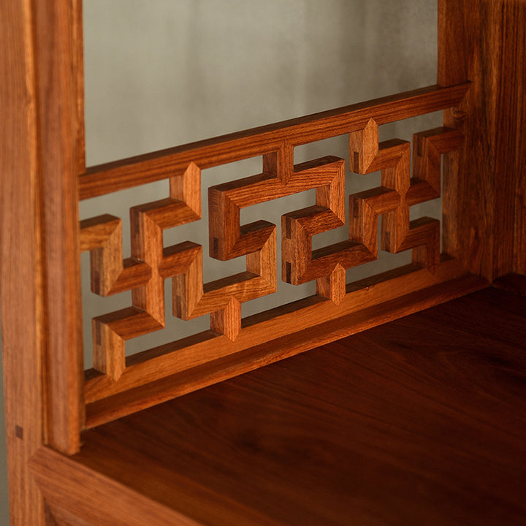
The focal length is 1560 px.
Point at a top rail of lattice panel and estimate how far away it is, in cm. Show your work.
Position in the image: (266, 138)
Edge pixels: (79, 185), (467, 88)
Size in the image = √((467 - 79)² + (185 - 88)²) = 400 px
Real size ≈ 27.4 cm
Distance = focal length × real size / size in the image = 1560 × 27.4 / 400 = 106.9 cm
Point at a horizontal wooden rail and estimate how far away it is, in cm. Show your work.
Position in the image: (279, 345)
Edge pixels: (86, 409), (481, 277)
Size in the image = √((481 - 86)² + (409 - 277)²) = 416 px
Real size ≈ 29.7 cm
Distance = focal length × real size / size in the image = 1560 × 29.7 / 416 = 111.4 cm
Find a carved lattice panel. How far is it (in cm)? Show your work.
Position in the image: (258, 245)
Edge pixels: (94, 336), (459, 134)
Size in the image = √((459 - 94)² + (336 - 134)²) = 417 px
Real size ≈ 29.0 cm
Distance = focal length × real size / size in the image = 1560 × 29.0 / 417 = 108.5 cm
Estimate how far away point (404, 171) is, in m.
1.17
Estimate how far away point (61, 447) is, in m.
1.00
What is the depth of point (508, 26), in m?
1.21
